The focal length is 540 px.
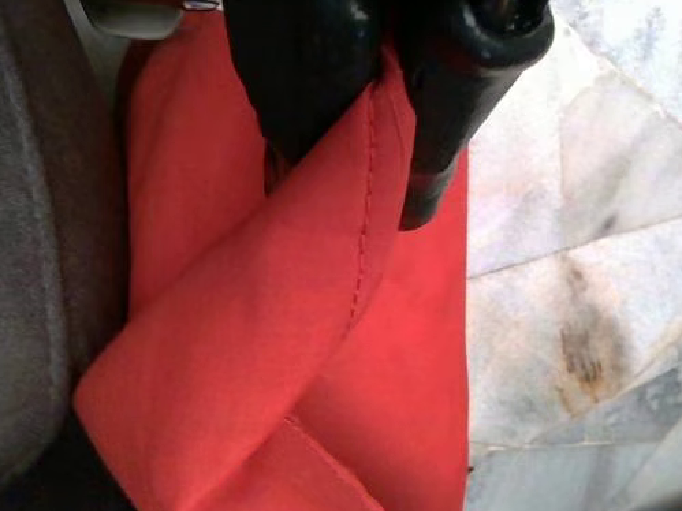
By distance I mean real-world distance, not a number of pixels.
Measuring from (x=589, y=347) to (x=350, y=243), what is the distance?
0.77 meters

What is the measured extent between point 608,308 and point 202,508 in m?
0.76

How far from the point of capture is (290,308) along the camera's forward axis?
0.06m

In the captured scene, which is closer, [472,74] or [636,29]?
[472,74]

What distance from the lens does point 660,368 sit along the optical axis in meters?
0.79

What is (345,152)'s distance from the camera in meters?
0.06

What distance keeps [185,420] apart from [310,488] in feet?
0.08

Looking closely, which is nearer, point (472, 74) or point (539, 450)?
point (472, 74)

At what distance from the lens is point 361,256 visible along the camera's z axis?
6.1 centimetres

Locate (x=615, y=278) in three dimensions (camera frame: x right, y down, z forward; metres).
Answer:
(0.364, 0.030, 0.708)

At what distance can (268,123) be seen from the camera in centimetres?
6.2

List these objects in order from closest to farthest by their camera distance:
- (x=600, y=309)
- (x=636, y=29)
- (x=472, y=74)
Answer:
1. (x=472, y=74)
2. (x=636, y=29)
3. (x=600, y=309)

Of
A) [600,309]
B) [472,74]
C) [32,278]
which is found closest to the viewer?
[472,74]

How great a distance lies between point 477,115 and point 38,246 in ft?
0.36

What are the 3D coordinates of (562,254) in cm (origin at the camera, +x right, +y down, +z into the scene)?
(27.5, -0.1, 66.7)

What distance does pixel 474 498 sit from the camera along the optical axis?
2.516ft

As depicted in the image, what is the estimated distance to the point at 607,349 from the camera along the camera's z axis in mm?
746

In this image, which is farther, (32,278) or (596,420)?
(596,420)

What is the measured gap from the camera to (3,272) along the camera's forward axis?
12.1cm

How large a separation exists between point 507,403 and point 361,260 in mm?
726

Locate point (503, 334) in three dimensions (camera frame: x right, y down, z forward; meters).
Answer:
(0.205, 0.099, 0.682)

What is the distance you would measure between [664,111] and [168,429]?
0.73 m

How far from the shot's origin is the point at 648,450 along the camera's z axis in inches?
33.31
